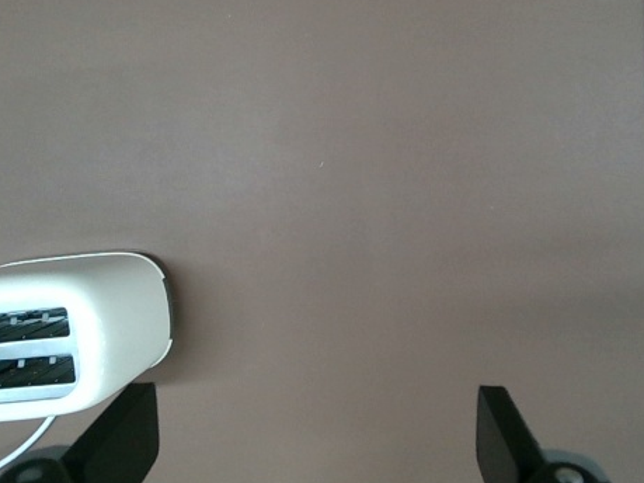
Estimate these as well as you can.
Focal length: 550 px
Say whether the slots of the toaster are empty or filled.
empty
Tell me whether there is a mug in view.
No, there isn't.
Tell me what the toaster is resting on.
The toaster is on a plain brownish-grey surface.
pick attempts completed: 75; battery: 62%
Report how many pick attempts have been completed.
75 pick attempts
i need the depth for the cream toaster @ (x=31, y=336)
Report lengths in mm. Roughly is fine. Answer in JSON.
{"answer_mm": 533}
